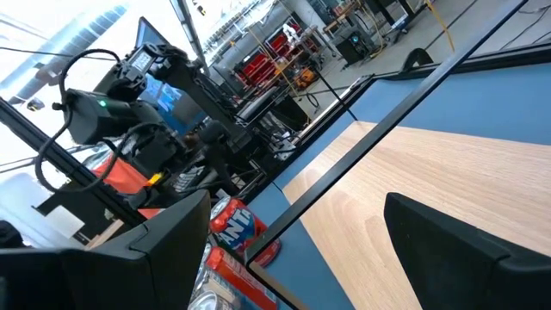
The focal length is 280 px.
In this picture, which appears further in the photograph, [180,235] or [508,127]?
[508,127]

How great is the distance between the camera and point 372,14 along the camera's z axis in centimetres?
372.6

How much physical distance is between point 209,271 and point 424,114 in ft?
1.335

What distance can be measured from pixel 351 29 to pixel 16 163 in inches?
167.79

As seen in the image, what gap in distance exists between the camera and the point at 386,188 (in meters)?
0.309

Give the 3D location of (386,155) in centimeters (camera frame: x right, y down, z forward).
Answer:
(13.9, -0.1, 36.2)

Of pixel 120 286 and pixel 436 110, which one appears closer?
pixel 120 286

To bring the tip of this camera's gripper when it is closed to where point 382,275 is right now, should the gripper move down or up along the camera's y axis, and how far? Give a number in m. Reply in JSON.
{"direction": "down", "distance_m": 0.079}

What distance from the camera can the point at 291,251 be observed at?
0.406 metres

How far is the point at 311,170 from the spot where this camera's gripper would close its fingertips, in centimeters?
38.8

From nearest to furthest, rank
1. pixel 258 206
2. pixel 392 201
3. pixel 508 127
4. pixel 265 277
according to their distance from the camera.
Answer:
pixel 392 201
pixel 265 277
pixel 508 127
pixel 258 206

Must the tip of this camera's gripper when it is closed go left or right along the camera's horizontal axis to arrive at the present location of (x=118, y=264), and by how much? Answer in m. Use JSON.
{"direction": "left", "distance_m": 0.041}

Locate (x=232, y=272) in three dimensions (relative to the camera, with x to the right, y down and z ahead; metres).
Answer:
(-0.055, 0.139, 0.331)

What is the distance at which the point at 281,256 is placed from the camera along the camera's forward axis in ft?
1.351

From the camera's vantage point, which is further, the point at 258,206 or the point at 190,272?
the point at 258,206

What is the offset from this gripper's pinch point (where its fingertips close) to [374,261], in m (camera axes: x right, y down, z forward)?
(0.072, 0.074, 0.134)

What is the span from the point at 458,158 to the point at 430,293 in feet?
0.769

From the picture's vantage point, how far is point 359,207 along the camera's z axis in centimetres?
31.6

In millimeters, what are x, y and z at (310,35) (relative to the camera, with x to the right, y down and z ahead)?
(485, -1882, 4344)

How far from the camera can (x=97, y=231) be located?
7.102ft

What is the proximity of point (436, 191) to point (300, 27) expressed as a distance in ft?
14.921

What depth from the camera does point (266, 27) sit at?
168.44 inches

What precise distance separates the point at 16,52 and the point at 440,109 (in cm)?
422.1

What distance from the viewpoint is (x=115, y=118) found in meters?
0.378

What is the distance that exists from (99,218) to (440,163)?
8.214 feet

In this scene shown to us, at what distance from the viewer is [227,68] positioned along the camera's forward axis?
4.238 meters

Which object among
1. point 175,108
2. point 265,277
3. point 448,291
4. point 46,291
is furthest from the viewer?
point 175,108
